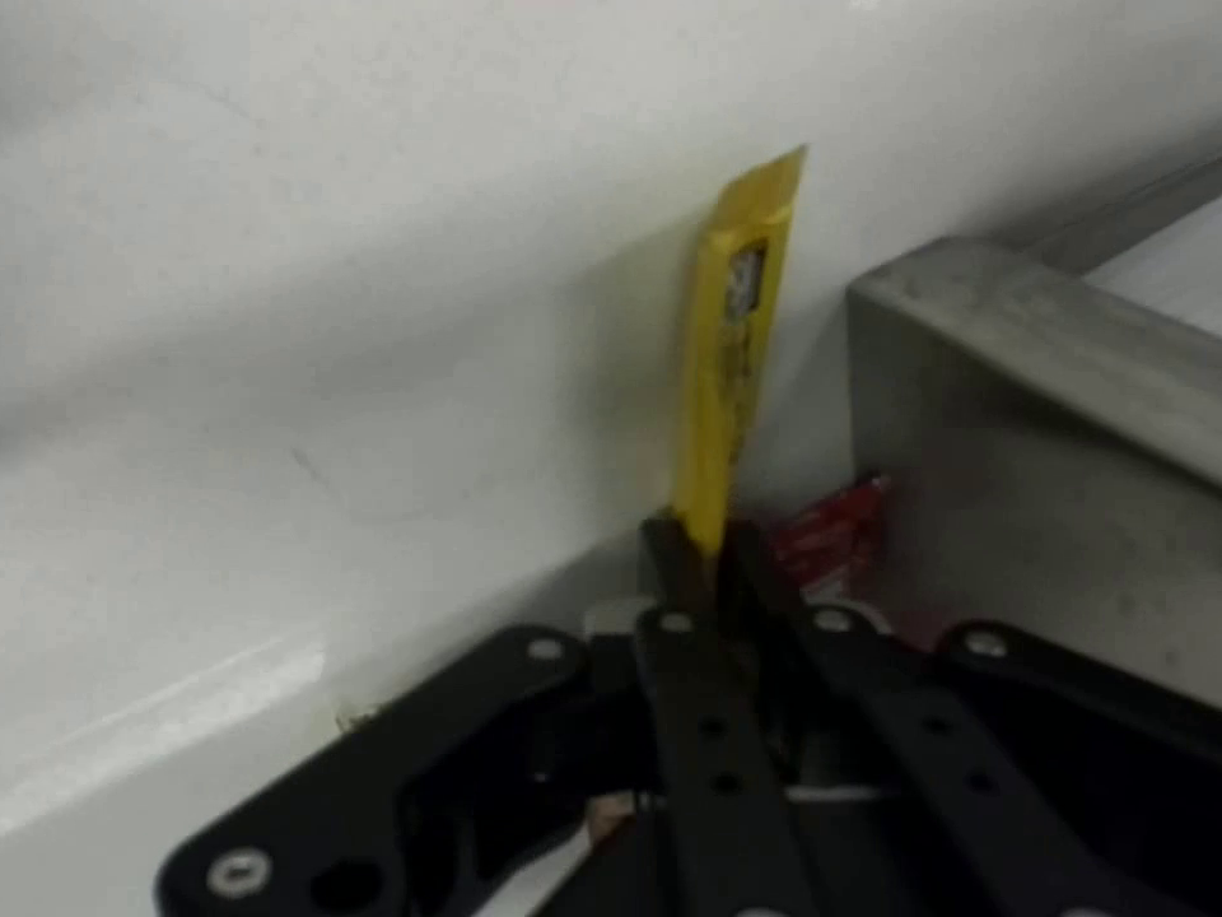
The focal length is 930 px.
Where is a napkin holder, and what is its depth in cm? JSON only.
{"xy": [1069, 395], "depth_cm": 13.3}
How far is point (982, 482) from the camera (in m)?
0.158
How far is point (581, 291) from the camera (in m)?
0.142
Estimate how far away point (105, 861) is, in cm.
16.0
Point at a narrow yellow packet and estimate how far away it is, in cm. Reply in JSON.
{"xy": [731, 344], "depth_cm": 15.0}
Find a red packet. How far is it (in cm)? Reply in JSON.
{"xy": [831, 529], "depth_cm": 18.9}
